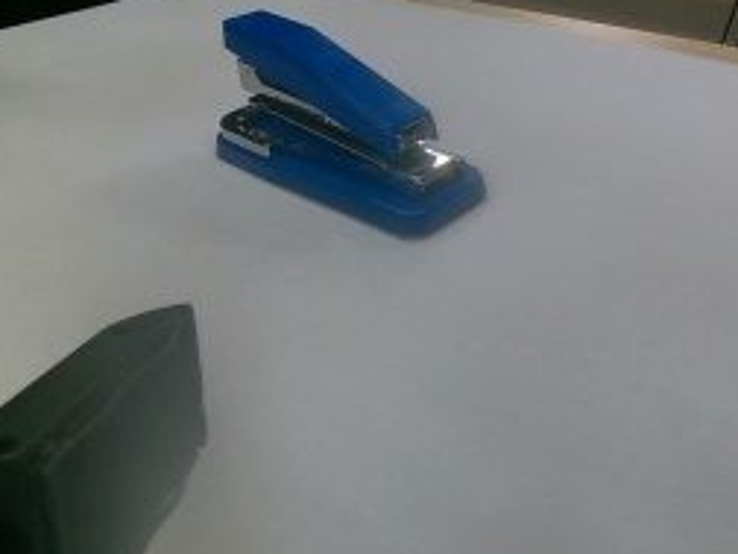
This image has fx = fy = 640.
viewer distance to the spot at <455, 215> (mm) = 251
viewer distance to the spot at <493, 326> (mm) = 200
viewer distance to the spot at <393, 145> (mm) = 243
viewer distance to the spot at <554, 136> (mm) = 307
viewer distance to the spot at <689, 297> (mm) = 202
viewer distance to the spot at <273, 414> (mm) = 180
